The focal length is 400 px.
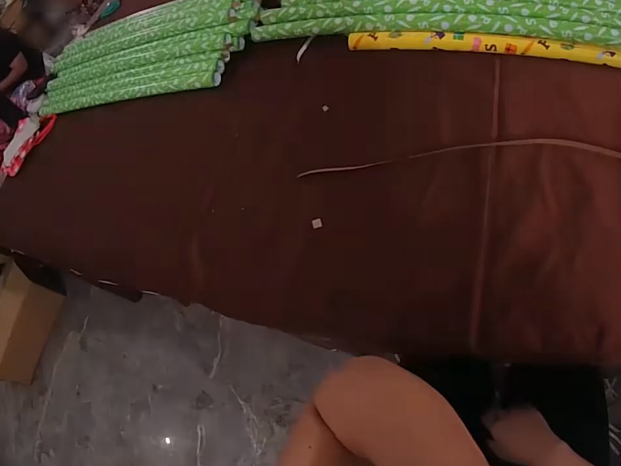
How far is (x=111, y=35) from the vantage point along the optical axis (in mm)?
817

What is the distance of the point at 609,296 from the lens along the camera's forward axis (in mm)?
335

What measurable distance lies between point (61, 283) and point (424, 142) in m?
1.86

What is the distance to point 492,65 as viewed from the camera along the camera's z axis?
49.7cm

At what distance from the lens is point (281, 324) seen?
1.870 ft

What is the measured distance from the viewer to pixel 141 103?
759 mm

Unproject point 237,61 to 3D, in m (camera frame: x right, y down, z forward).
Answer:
(-0.148, -0.316, 0.696)

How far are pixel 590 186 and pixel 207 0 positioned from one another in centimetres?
76.7

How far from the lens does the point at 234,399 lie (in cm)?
128.0

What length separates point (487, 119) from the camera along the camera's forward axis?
47.0 centimetres

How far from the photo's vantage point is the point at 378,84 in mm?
558

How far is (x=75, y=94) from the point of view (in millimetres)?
872

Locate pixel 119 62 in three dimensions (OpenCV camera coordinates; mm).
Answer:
(-456, -378, 787)

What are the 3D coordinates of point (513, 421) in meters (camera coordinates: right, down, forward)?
(0.257, 0.255, 0.440)
